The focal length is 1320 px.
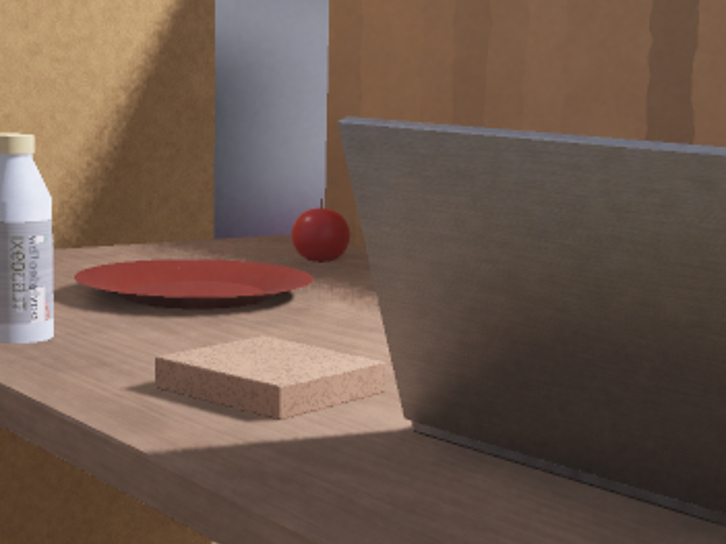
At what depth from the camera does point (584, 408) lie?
0.669m

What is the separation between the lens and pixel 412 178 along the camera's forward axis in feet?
2.277

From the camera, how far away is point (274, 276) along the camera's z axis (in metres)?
1.270

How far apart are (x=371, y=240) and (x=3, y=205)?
0.363 m

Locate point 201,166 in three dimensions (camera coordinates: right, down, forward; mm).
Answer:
(-220, -144, 1837)

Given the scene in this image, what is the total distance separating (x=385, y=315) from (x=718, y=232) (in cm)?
24.5

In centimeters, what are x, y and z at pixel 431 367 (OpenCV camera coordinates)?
(3.9, 5.4, 74.7)

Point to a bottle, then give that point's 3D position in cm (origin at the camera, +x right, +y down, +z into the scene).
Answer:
(15, 247), at (-25.4, -1.8, 99.1)

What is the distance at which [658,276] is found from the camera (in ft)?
1.959

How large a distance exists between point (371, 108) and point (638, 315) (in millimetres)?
1043

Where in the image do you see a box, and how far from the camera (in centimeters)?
[269,377], 82.4 centimeters

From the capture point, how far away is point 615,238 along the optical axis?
607mm

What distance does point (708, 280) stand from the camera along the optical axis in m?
0.577

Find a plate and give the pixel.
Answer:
[193, 282]

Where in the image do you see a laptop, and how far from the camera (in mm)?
[658, 329], 610 mm

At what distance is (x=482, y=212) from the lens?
66.5 centimetres

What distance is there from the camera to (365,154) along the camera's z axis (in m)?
0.714
